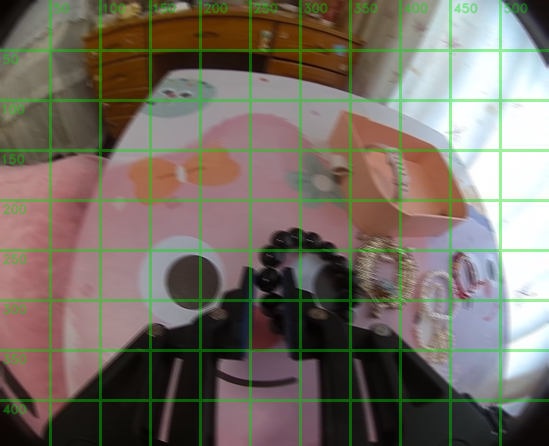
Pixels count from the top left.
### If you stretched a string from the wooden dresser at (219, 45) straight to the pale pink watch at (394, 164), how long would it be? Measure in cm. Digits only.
78.5

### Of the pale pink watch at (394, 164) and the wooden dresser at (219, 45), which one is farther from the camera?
wooden dresser

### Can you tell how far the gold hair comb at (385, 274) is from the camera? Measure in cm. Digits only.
17.0

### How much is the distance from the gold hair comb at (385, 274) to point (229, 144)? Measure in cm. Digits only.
20.4

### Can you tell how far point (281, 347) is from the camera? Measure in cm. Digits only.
13.0

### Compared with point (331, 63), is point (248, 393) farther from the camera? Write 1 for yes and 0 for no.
0

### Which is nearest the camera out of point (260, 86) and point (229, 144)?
point (229, 144)

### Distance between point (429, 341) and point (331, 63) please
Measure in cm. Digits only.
90.3

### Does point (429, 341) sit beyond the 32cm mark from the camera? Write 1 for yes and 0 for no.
0

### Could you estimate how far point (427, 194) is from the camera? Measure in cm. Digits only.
24.0

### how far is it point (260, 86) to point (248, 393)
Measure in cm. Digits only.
37.6

